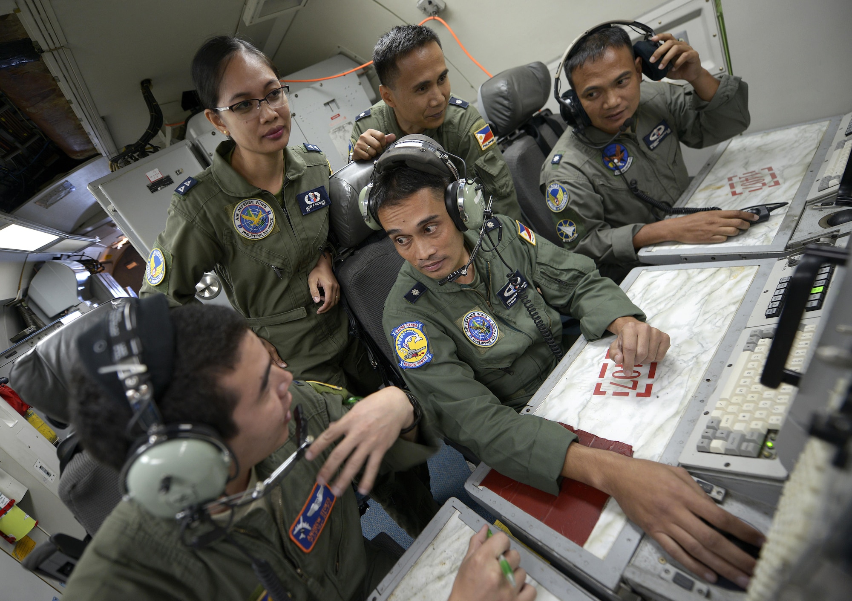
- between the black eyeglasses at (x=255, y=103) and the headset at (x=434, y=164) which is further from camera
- The farther one is the black eyeglasses.
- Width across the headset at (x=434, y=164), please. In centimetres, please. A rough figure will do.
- Around 18 cm, I'd say.
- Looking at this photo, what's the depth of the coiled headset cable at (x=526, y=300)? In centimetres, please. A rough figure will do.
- Somewhere near 87 cm.
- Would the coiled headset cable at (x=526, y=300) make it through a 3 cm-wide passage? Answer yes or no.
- Yes
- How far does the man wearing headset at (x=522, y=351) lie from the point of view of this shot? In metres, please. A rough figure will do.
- The man wearing headset at (x=522, y=351) sits about 0.84 m away.
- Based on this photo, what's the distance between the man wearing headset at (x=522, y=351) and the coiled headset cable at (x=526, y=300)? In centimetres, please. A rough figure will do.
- Straight line: 9 cm.
